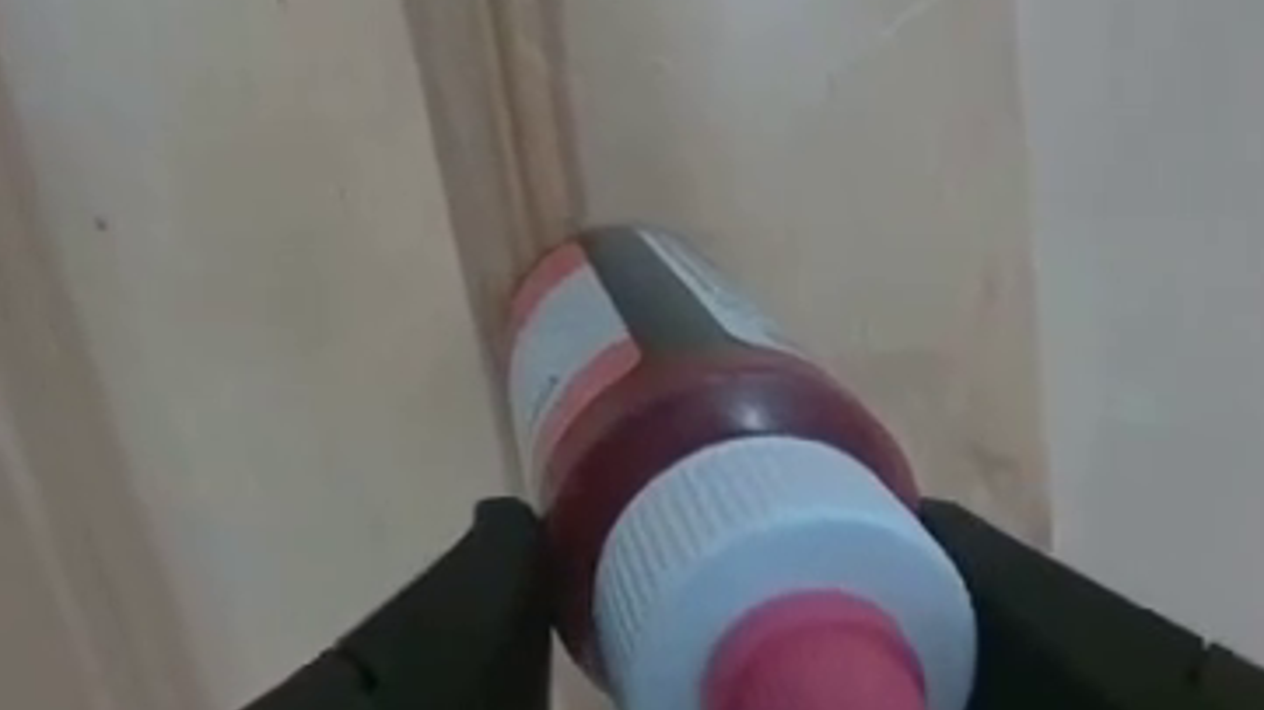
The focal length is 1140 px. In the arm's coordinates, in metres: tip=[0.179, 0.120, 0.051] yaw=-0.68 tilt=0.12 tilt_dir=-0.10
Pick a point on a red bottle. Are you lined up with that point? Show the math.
Red bottle: at (705, 463)
Spot straight below the gripper: (728, 541)
Error right in the image ≈ -0.007 m
Error up in the image ≈ 0.016 m
Image right, in the arm's axes = (cos(yaw), sin(yaw)) = (cos(-0.68), sin(-0.68)) = (0.778, -0.629)
Image up, in the arm's axes = (-sin(yaw), cos(yaw)) = (0.629, 0.778)
Move = error right · image right + error up · image up = -0.007 · (0.778, -0.629) + 0.016 · (0.629, 0.778) = (0.005, 0.017) m
New position = tip + move = (0.179, 0.120) + (0.005, 0.017) = (0.184, 0.137) m
Distance to move = √(0.005² + 0.017²) = 0.018 m
Lined up (within 0.02 m)? 0.018 < 0.02, so yes
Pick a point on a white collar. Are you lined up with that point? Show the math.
White collar: at (740, 536)
Spot straight below the gripper: (728, 541)
Error right in the image ≈ -0.006 m
Error up in the image ≈ 0.015 m
Image right, in the arm's axes = (cos(yaw), sin(yaw)) = (cos(-0.68), sin(-0.68)) = (0.778, -0.629)
Image up, in the arm's axes = (-sin(yaw), cos(yaw)) = (0.629, 0.778)
Move = error right · image right + error up · image up = -0.006 · (0.778, -0.629) + 0.015 · (0.629, 0.778) = (0.005, 0.015) m
New position = tip + move = (0.179, 0.120) + (0.005, 0.015) = (0.184, 0.135) m
Distance to move = √(0.005² + 0.015²) = 0.016 m
Lined up (within 0.02 m)? 0.016 < 0.02, so yes
